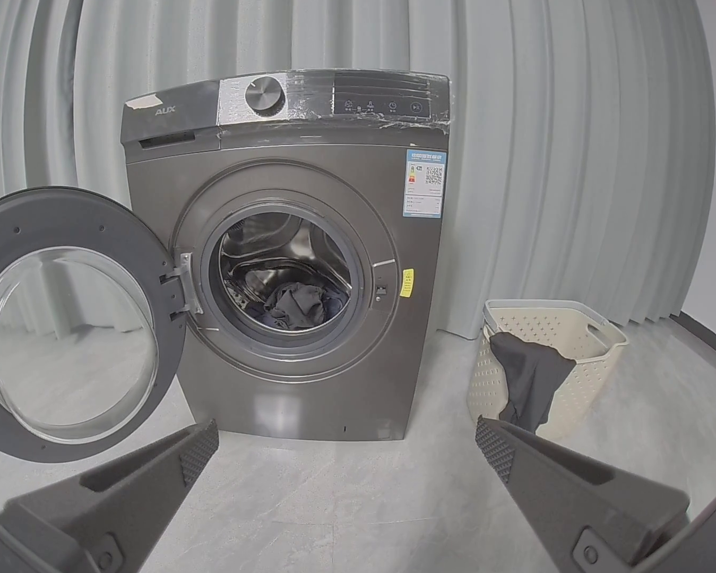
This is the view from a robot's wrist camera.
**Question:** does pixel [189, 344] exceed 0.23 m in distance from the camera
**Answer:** yes

